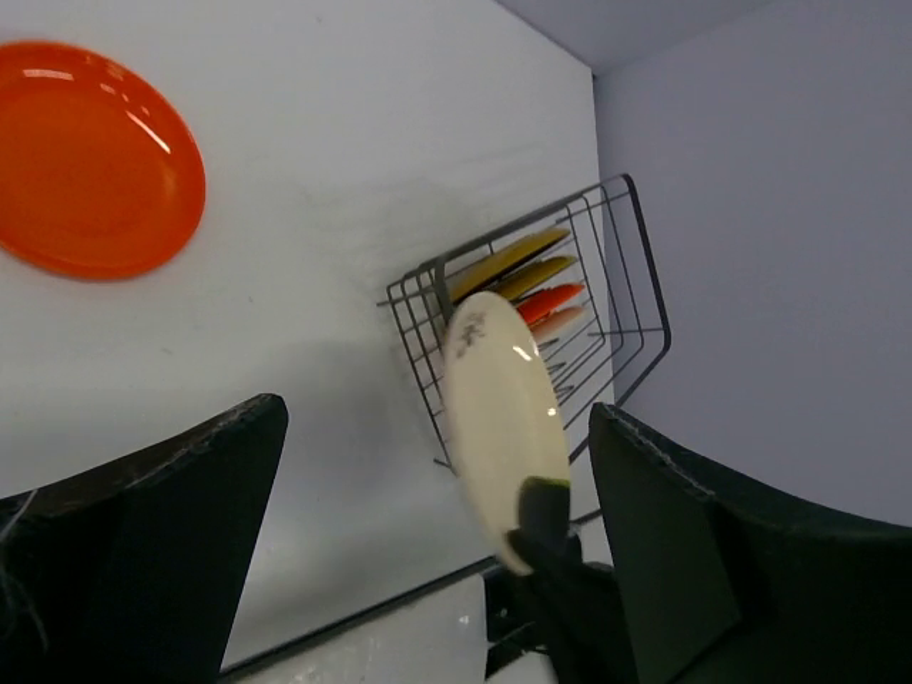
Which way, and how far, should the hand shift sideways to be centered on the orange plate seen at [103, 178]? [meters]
Left: 0.236 metres
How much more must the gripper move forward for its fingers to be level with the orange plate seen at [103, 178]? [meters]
0.243 metres
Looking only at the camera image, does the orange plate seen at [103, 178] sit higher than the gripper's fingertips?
Yes
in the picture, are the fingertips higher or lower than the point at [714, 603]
Higher
